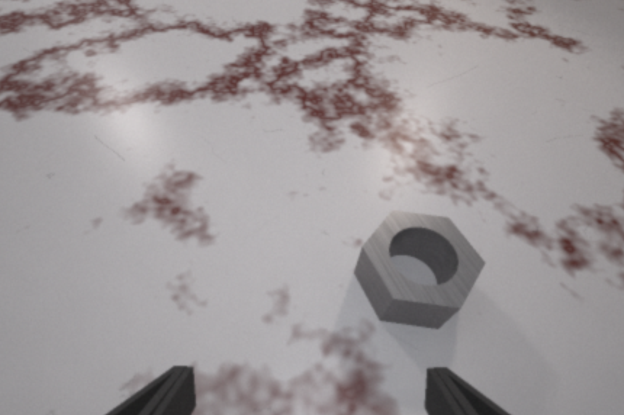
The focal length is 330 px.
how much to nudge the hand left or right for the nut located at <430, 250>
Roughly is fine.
right by 48 mm
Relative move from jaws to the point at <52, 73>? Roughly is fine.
left by 165 mm, up by 128 mm, forward by 136 mm
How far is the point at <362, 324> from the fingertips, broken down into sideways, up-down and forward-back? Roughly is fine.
right by 19 mm, up by 5 mm, forward by 31 mm
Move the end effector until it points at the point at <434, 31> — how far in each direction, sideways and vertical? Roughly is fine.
right by 98 mm, up by 181 mm
